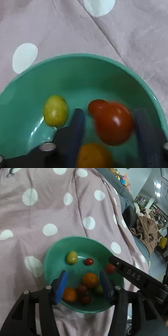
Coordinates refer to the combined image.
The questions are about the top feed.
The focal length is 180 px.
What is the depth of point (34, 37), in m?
0.35
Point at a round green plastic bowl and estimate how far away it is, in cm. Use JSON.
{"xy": [19, 100], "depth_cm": 20.8}
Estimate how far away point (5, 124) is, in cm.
19.3
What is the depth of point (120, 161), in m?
0.18
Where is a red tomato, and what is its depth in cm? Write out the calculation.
Location: (115, 123)
Endpoints: (99, 138), (128, 109)
Size in pixels = √((128 - 99)² + (138 - 109)²) = 41 px
True size ≈ 2.8 cm
Depth = focal length · true size / size in pixels = 180 · 2.8 / 41 = 12.3 cm
